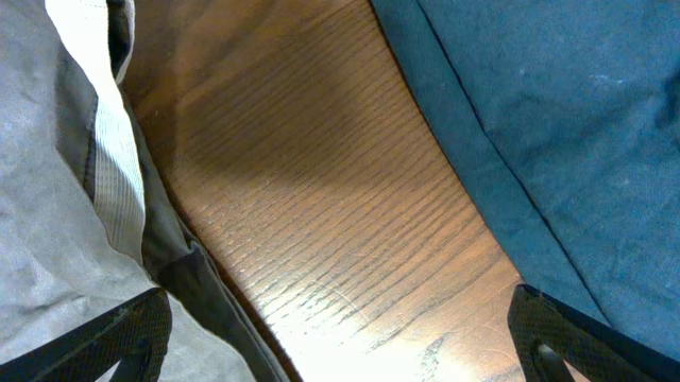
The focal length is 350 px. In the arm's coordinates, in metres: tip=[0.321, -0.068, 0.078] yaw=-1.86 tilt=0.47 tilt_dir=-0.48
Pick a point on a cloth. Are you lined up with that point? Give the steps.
Cloth: pixel (92, 227)
Where the gripper would land: (321, 261)
Error right in the image ≈ -0.108 m
Error up in the image ≈ 0.019 m
Image right, in the arm's axes = (cos(yaw), sin(yaw)) = (cos(-1.86), sin(-1.86)) = (-0.285, -0.958)
Image up, in the arm's axes = (-sin(yaw), cos(yaw)) = (0.958, -0.285)
Move = error right × image right + error up × image up = -0.108 × (-0.285, -0.958) + 0.019 × (0.958, -0.285) = (0.049, 0.098) m
New position = tip + move = (0.321, -0.068) + (0.049, 0.098) = (0.370, 0.030) m
Length of the move = √(0.049² + 0.098²) = 0.110 m
Lined up (within 0.02 m)? 0.110 ≥ 0.02, so no
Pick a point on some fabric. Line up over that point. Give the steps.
Fabric: pixel (544, 77)
Where the gripper would land: (321, 261)
Error right in the image ≈ 0.117 m
Error up in the image ≈ 0.098 m
Image right, in the arm's axes = (cos(yaw), sin(yaw)) = (cos(-1.86), sin(-1.86)) = (-0.285, -0.958)
Image up, in the arm's axes = (-sin(yaw), cos(yaw)) = (0.958, -0.285)
Move = error right × image right + error up × image up = 0.117 × (-0.285, -0.958) + 0.098 × (0.958, -0.285) = (0.061, -0.140) m
New position = tip + move = (0.321, -0.068) + (0.061, -0.140) = (0.382, -0.208) m
Length of the move = √(0.061² + (-0.140)²) = 0.153 m
Lined up before moving (within 0.02 m)? 0.153 ≥ 0.02, so no
